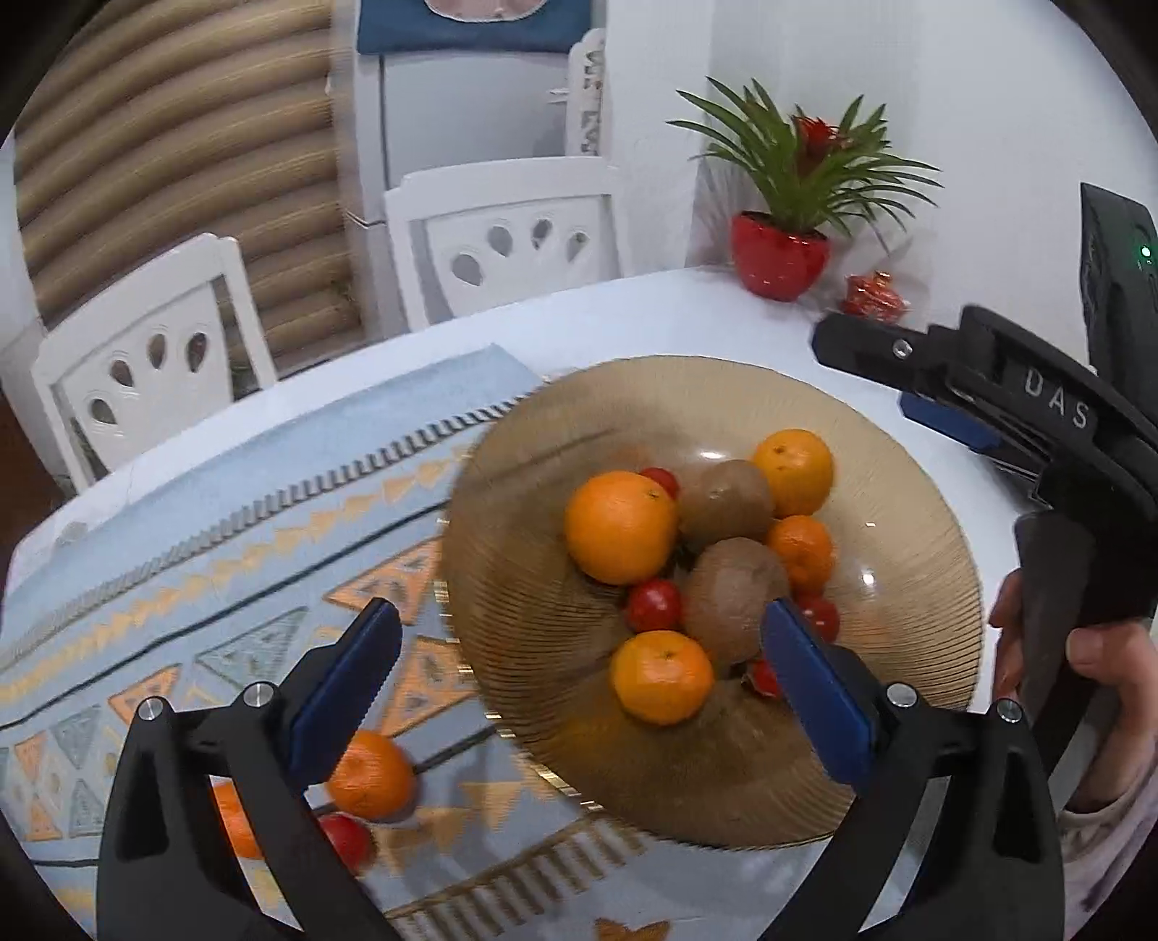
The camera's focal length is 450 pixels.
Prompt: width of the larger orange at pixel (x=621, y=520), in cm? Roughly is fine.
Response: 5 centimetres.

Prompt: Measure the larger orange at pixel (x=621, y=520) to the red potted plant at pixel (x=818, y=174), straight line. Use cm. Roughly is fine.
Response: 54 centimetres.

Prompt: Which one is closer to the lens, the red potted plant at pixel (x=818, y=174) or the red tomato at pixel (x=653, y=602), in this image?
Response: The red tomato.

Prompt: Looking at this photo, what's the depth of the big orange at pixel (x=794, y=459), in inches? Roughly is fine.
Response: 9 inches.

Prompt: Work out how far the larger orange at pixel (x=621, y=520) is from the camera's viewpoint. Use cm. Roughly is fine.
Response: 21 centimetres.

